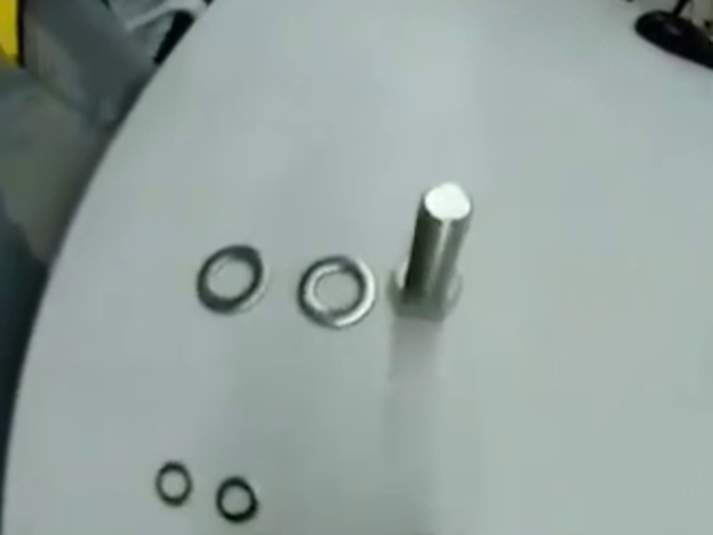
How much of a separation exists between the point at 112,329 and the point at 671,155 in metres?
0.365

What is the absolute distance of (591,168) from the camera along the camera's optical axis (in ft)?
0.824

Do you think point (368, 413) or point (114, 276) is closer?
point (368, 413)

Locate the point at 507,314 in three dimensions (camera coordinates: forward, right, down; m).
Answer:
(0.200, 0.069, 0.021)

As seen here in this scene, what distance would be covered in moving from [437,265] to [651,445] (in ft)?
0.430

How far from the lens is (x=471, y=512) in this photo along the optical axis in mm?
156

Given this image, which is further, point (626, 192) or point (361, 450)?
point (626, 192)

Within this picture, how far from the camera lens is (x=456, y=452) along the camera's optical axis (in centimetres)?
16.9

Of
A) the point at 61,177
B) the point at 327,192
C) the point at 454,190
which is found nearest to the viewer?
the point at 454,190

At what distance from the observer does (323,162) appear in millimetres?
251

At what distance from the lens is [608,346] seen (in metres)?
0.191

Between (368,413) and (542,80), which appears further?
(542,80)

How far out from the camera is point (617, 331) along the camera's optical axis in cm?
19.5

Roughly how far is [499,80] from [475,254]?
0.507 ft

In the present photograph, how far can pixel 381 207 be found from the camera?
23.3cm

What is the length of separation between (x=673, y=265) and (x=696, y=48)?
1.024 feet

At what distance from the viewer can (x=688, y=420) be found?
170 millimetres

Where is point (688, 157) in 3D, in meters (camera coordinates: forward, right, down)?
(0.266, 0.235, -0.097)

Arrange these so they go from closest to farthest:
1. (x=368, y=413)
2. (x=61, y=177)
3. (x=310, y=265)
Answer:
1. (x=368, y=413)
2. (x=310, y=265)
3. (x=61, y=177)

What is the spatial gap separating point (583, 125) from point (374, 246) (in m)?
0.174

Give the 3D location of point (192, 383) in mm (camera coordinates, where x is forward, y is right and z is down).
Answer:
(188, -74, 48)

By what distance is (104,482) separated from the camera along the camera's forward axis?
16.6 cm

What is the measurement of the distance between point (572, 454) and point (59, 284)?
279mm
